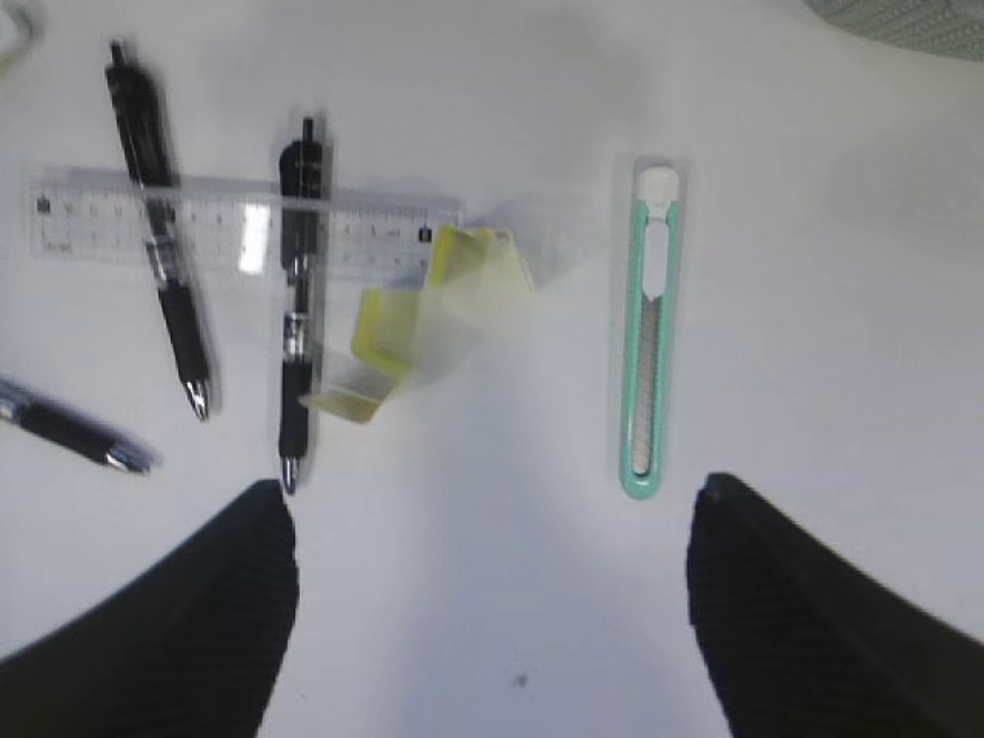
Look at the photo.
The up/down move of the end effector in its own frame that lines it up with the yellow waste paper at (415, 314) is 4 centimeters down.
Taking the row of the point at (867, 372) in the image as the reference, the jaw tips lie below it.
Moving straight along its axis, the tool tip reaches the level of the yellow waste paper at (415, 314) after 18 centimeters.
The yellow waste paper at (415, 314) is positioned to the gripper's left.
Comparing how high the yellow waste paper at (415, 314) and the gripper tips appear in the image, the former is higher.
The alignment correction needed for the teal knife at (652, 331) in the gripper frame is 7 centimeters right and 4 centimeters down.
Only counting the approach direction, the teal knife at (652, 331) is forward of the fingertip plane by 16 centimeters.
